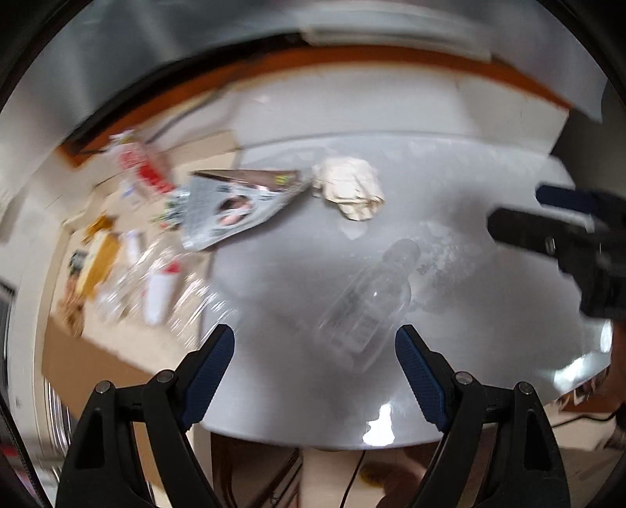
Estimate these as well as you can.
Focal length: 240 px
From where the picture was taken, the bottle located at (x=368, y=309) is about 23 cm away.
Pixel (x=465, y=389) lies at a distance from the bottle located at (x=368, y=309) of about 16 cm.
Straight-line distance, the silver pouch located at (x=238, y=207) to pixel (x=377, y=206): 16 cm.
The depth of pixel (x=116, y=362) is 24 cm.
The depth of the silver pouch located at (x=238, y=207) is 28 cm.
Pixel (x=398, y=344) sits 11 cm from the camera.
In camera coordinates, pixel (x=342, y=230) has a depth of 27 cm.
